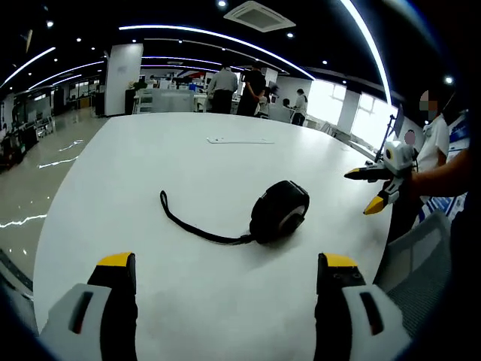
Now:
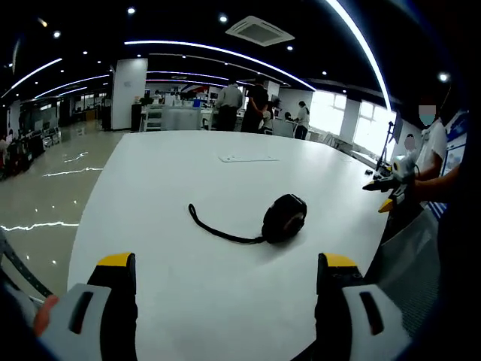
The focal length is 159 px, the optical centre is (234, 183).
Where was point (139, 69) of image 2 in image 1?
[134, 54]
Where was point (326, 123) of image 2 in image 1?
[324, 112]
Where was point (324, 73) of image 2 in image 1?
[324, 62]
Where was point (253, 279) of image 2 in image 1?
[235, 293]
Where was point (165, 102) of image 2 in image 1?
[160, 87]
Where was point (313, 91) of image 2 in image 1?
[312, 80]
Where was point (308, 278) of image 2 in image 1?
[306, 291]
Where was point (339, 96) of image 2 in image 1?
[338, 87]
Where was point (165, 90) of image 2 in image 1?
[161, 75]
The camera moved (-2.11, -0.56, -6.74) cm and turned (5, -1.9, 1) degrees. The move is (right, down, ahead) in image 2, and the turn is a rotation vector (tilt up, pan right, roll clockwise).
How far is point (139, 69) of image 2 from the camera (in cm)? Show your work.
Match in image 1: (134, 54)
Lens distortion: too large to triangulate
Estimated depth ≈ 362.8 cm
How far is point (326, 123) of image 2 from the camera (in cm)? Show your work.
Match in image 1: (324, 112)
Lens distortion: too large to triangulate
Estimated depth ≈ 531.3 cm
